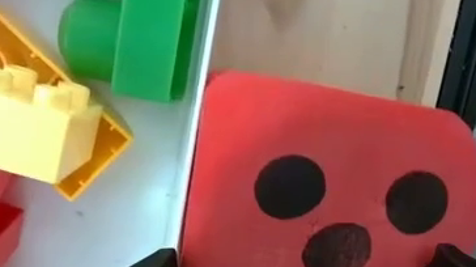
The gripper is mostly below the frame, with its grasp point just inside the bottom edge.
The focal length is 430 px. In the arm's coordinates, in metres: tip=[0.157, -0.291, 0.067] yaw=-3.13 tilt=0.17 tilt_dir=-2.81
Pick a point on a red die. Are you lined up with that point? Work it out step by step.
Red die: at (331, 258)
Going straight down, the gripper lands at: (301, 263)
Gap right in the image ~ 0.007 m
Gap up in the image ~ 0.003 m
Image right, in the arm's axes = (cos(yaw), sin(yaw)) = (cos(-3.13), sin(-3.13)) = (-1.000, -0.012)
Image up, in the arm's axes = (-sin(yaw), cos(yaw)) = (0.012, -1.000)
Move = gap right * image right + gap up * image up = 0.007 * (-1.000, -0.012) + 0.003 * (0.012, -1.000) = (-0.007, -0.003) m
Target = tip + move = (0.157, -0.291) + (-0.007, -0.003) = (0.150, -0.294) m
Length of the move = sqrt((-0.007)**2 + (-0.003)**2) = 0.008 m
Lined up (within 0.02 m)? 0.008 < 0.02, so yes
